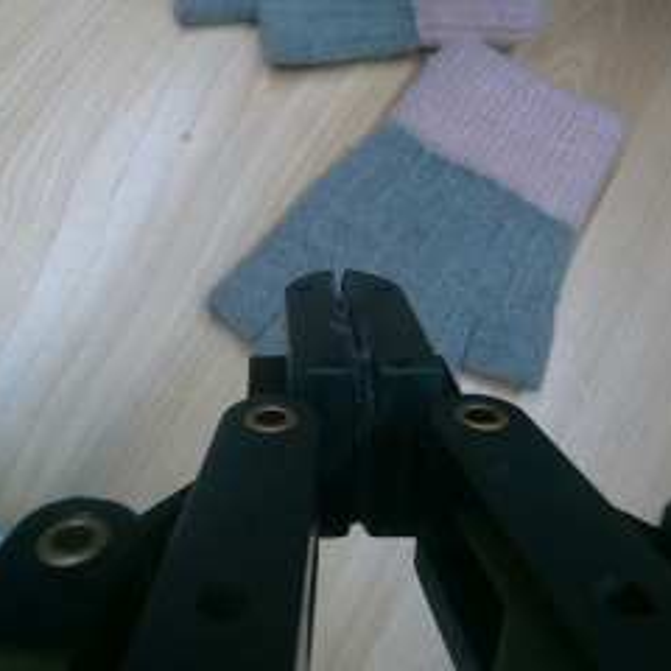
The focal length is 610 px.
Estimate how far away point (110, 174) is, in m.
0.228
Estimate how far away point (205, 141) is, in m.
0.236
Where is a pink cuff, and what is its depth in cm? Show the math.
Location: (507, 124)
Opposite edges: (421, 75), (605, 176)
Apparent span = √((605 - 421)² + (176 - 75)²) = 210 px
Actual span ≈ 8.0 cm
Distance from the camera = focal length · actual span / apparent span = 610 · 8.0 / 210 = 23.2 cm
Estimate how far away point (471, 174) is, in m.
0.225
